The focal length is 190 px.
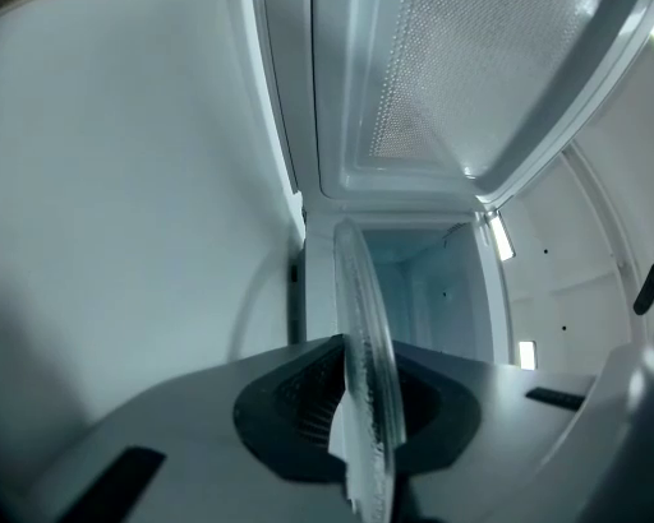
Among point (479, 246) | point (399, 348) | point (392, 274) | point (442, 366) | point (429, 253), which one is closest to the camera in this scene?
point (442, 366)

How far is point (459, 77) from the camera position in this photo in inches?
2.56

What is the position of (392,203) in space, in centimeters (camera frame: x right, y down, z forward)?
(6.2, -5.5, 16.9)

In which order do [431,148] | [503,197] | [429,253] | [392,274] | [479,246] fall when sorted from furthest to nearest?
1. [392,274]
2. [429,253]
3. [479,246]
4. [503,197]
5. [431,148]

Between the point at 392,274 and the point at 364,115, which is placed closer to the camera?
the point at 364,115

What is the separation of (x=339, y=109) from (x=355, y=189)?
69mm

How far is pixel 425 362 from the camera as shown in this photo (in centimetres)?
6.9

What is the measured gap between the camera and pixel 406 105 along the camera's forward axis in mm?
89

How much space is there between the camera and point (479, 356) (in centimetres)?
18.4

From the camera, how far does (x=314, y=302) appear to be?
6.95 inches

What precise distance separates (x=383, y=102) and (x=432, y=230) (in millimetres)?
184

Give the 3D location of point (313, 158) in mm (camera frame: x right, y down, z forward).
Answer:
(-11, -71, 123)

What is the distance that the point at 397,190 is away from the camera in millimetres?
151

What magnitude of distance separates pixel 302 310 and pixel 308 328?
1.9 centimetres

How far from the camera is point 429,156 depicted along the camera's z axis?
0.126m

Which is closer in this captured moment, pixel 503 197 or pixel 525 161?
pixel 525 161

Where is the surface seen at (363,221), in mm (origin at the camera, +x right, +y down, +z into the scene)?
(37, -41, 192)

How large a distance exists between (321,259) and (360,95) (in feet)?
0.456

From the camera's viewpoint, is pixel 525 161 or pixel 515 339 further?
pixel 515 339

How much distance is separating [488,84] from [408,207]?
0.415ft

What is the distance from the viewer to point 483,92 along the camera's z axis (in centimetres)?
6.9

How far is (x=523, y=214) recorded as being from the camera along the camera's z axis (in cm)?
14.1

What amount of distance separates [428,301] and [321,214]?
0.944ft
